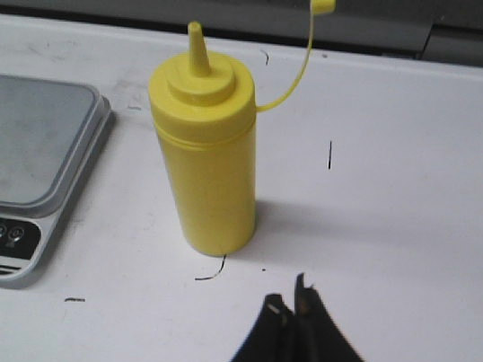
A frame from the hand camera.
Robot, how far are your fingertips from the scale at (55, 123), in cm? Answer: 36 centimetres
